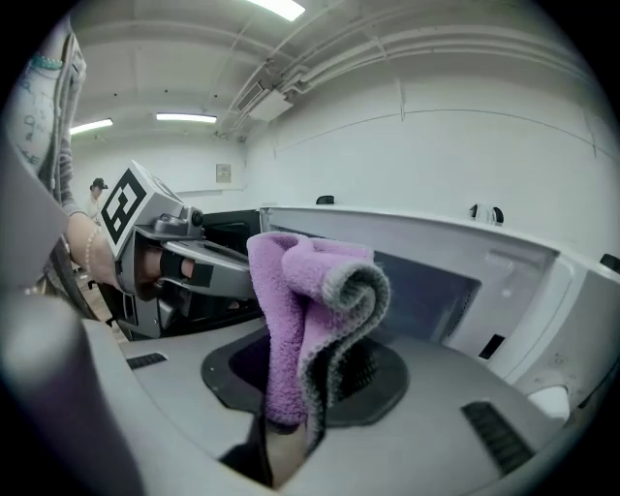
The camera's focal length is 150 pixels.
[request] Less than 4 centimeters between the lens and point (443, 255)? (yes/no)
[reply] No.
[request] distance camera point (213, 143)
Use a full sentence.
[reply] The camera sees point (213, 143) at a depth of 330.0 centimeters.
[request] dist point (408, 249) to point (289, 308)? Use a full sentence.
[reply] distance from point (408, 249) to point (289, 308) is roughly 9.1 centimeters
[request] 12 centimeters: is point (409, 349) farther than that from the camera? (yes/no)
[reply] Yes.
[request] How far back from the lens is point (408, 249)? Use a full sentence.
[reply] In camera coordinates, point (408, 249) has a depth of 9.6 centimeters.
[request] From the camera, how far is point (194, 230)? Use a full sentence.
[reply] From the viewpoint of this photo, point (194, 230) is 13.6 centimeters away.
